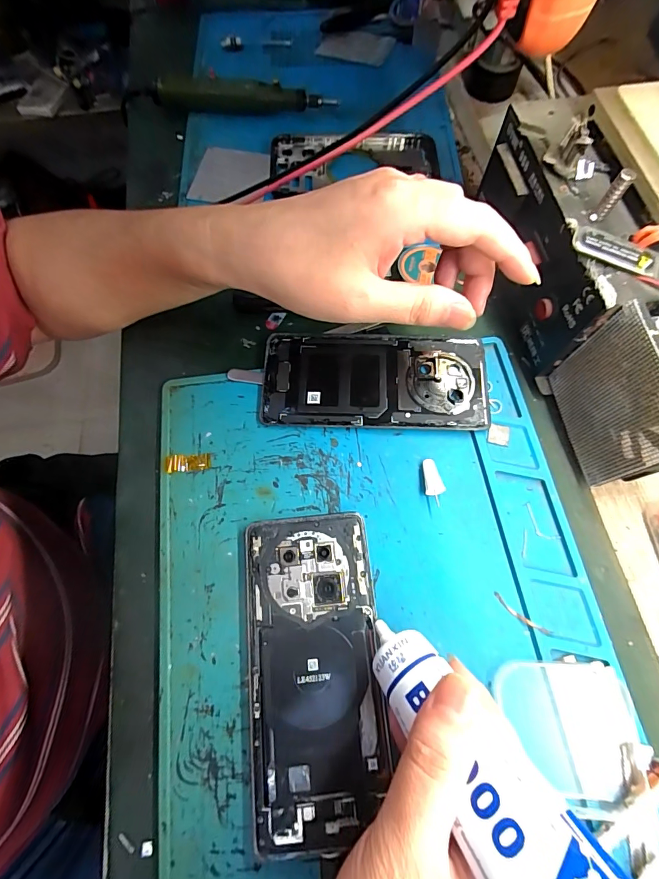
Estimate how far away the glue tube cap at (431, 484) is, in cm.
25.4
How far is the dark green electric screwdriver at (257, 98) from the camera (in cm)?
38.7
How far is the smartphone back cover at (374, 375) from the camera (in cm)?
28.0
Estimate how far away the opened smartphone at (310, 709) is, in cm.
21.7
